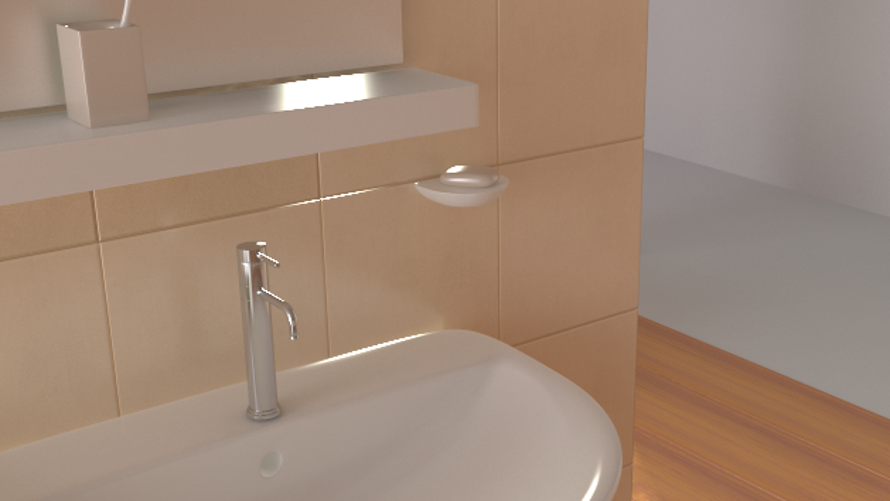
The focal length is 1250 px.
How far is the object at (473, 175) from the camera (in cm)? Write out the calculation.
Edge pixels: (441, 175), (499, 179)
True span ≈ 7.2 cm
Span in pixels = √((499 − 441)² + (179 − 175)²) = 58 px
Depth = focal length × true span / span in pixels = 1250 × 7.2 / 58 = 155.2 cm
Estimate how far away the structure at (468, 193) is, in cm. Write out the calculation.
Edge pixels: (415, 187), (509, 183)
True span ≈ 11.9 cm
Span in pixels = √((509 − 415)² + (187 − 183)²) = 94 px
Depth = focal length × true span / span in pixels = 1250 × 11.9 / 94 = 158.2 cm
